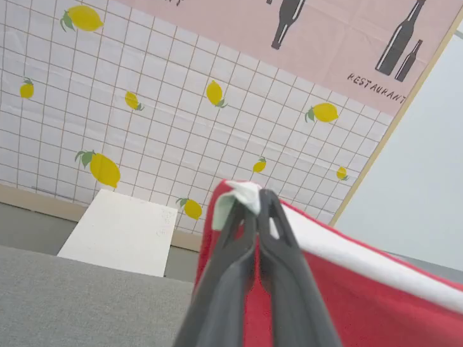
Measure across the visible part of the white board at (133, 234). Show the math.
True size ≈ 21.5 cm
Endpoints: (78, 222), (170, 242)
Apparent size = √((170 − 78)² + (242 − 222)²) = 94 px
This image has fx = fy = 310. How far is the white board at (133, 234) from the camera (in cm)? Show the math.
Depth = focal length × true size / apparent size = 310 × 21.5 / 94 = 70.9 cm
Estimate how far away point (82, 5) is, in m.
0.62
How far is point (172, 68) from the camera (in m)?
0.70
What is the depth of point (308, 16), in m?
0.68
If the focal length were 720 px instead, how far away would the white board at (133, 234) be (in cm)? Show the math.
Depth = focal length × true size / apparent size = 720 × 21.5 / 94 = 164.7 cm
